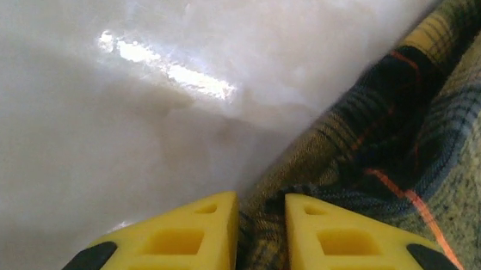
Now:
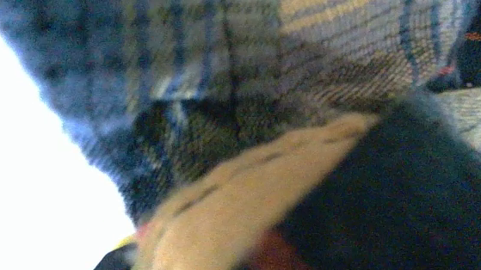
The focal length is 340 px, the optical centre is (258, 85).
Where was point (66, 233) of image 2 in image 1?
out of view
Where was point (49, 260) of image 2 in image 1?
out of view
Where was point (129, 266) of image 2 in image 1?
on the gripper
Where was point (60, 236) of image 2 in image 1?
out of view
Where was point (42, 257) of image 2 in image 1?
out of view
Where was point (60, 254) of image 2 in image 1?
out of view
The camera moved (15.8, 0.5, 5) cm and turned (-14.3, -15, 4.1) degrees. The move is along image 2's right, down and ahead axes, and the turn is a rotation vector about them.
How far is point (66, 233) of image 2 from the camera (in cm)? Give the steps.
Match in image 1: out of view, so can't triangulate
Estimated depth ≈ 11.3 cm
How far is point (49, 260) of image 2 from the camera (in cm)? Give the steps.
Match in image 1: out of view, so can't triangulate
Estimated depth ≈ 11.5 cm
